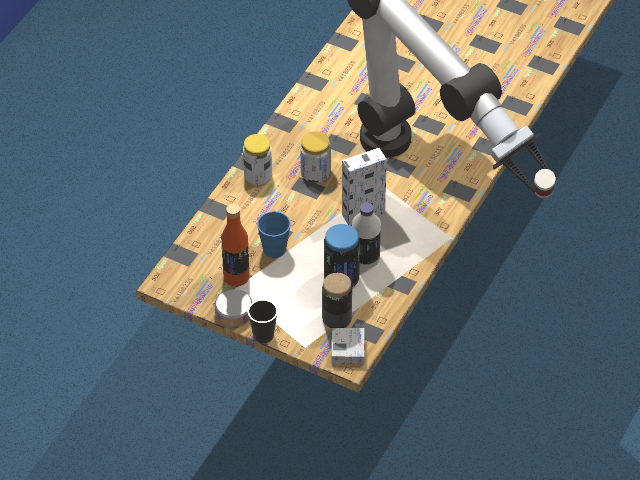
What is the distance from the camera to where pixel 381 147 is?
5079 millimetres

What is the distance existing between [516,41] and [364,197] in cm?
72.6

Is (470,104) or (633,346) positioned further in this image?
(633,346)

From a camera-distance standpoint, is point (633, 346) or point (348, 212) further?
point (633, 346)

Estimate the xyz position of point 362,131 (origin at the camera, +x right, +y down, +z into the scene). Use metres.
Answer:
(0.102, -0.261, 5.113)

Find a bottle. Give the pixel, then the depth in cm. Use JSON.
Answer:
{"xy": [544, 183], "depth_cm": 462.1}

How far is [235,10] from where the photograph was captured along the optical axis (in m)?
6.550

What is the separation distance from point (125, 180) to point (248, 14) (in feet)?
2.527

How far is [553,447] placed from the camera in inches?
215.15

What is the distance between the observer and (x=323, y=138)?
196.60 inches

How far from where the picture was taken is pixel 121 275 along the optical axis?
19.192ft

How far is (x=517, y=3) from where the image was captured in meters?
5.460

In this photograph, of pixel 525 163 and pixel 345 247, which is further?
pixel 525 163

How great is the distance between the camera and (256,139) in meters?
4.987

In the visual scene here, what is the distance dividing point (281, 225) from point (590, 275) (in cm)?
127.2

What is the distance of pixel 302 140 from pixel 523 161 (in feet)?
4.262

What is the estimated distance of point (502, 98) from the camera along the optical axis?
17.174 ft

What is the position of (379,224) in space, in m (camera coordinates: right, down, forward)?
(0.134, -0.035, 4.797)
